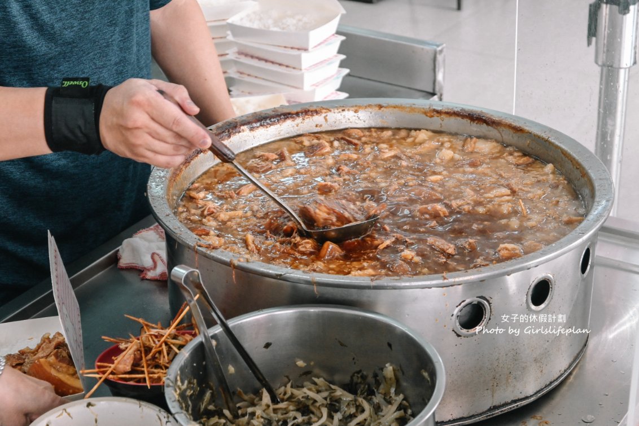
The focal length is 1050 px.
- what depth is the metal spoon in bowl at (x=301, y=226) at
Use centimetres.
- 134.6 cm
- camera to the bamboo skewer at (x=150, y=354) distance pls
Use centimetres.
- 117.4 cm
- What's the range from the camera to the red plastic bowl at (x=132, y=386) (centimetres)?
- 114.6 cm
